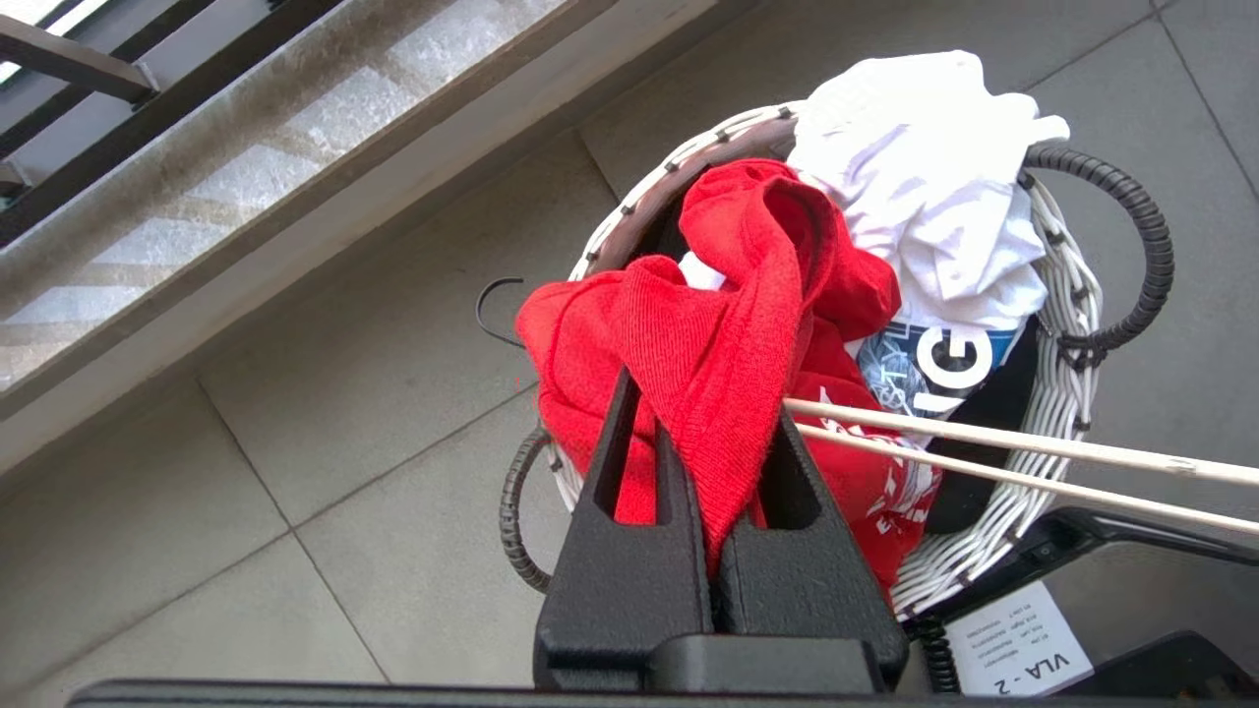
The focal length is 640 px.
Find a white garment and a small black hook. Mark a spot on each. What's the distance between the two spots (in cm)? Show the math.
White garment: at (911, 141), depth ~ 39.1 cm
Small black hook: at (492, 283), depth ~ 79.7 cm
Difference across the image ~ 34.6 cm
Depth difference = 79.7 - 39.1 = 40.6 cm
Distance = sqrt(difference across the image**2 + depth difference**2) = sqrt(34.6**2 + 40.6**2) = 53.3 cm
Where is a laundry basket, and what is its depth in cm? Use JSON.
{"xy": [955, 557], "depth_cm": 45.6}
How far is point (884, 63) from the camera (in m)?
0.395
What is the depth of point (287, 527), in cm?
86.9
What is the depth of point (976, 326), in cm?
42.4
